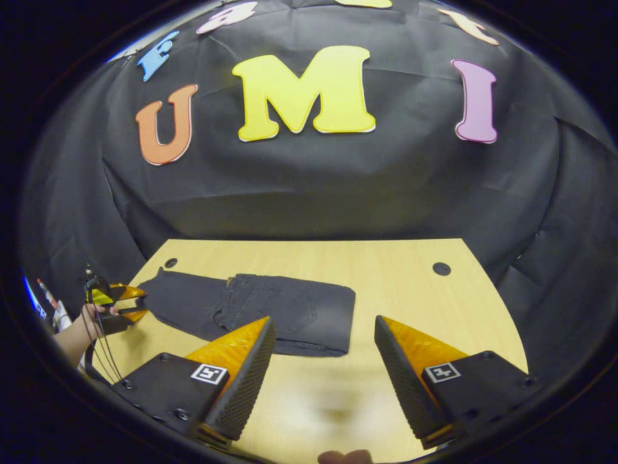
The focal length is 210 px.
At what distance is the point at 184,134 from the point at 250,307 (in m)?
0.588

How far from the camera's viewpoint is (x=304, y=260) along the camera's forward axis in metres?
0.563

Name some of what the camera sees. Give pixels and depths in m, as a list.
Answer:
- dark jeans (271, 309): 0.376 m
- wooden table (400, 290): 0.427 m

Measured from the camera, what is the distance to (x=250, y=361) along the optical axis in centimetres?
8.3

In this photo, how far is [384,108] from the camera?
14.83 inches

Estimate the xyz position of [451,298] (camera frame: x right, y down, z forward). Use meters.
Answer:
(0.326, 0.172, 0.370)

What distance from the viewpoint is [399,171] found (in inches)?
18.37

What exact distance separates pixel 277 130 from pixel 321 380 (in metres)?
0.613

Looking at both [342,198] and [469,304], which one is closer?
[469,304]

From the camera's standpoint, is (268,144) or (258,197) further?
(258,197)

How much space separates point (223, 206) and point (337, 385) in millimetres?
613

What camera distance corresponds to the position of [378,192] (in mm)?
515

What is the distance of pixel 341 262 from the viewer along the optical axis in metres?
0.542

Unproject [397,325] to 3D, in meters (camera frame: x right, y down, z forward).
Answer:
(0.058, 0.070, 0.115)

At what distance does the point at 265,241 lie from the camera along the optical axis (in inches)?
26.08

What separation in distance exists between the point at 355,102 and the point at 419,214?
40.0 cm

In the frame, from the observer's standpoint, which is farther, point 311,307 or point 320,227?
point 320,227

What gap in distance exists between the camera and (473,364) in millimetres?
49
